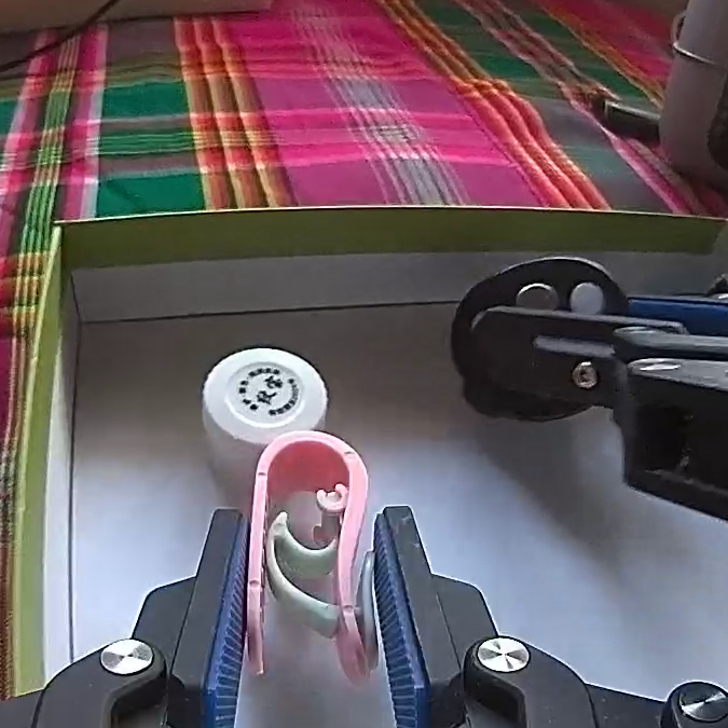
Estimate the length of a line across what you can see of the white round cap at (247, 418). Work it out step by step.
Physical size ≈ 3.0 cm
Opposite edges: (212, 458), (302, 358)
Size in pixels = sqrt((302 - 212)^2 + (458 - 358)^2) = 135 px
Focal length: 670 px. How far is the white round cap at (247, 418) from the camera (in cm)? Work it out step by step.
Distance from the camera = focal length * physical size / size in pixels = 670 * 3.0 / 135 = 14.9 cm
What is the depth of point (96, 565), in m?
0.132
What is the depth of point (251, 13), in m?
0.340
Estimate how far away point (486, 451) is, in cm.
16.2
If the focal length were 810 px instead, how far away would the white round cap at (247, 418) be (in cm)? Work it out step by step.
Distance from the camera = focal length * physical size / size in pixels = 810 * 3.0 / 135 = 18.0 cm
